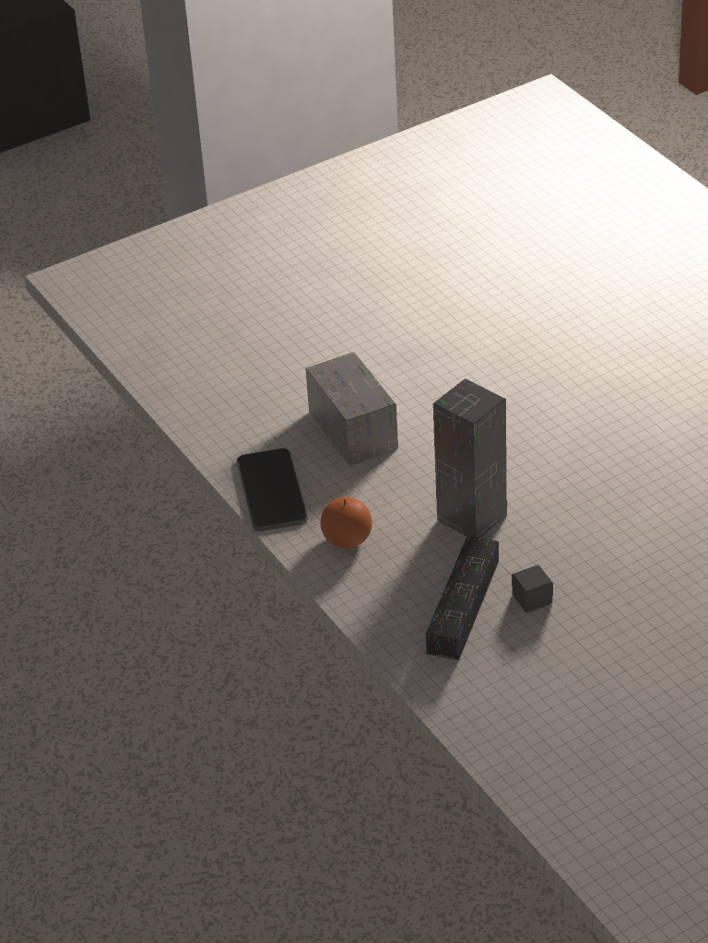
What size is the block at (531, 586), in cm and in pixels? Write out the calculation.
True span ≈ 5.3 cm
Edge pixels: (525, 569), (539, 608)
Span in pixels = √((539 − 525)² + (608 − 569)²) = 41 px
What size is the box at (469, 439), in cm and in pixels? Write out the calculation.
True span ≈ 21.3 cm
Edge pixels: (469, 380), (471, 535)
Span in pixels = √((471 − 469)² + (535 − 380)²) = 155 px
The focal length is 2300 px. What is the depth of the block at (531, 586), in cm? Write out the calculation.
Distance = focal length × true span / span in pixels = 2300 × 5.3 / 41 = 297.3 cm
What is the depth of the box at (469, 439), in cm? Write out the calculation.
Distance = focal length × true span / span in pixels = 2300 × 21.3 / 155 = 316.1 cm
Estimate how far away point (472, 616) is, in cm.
289.8
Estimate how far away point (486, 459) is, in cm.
295.6
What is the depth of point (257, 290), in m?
3.472
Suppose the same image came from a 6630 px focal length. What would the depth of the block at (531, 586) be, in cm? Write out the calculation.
Distance = focal length × true span / span in pixels = 6630 × 5.3 / 41 = 857.0 cm
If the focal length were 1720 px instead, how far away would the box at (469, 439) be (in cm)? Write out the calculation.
Distance = focal length × true span / span in pixels = 1720 × 21.3 / 155 = 236.4 cm
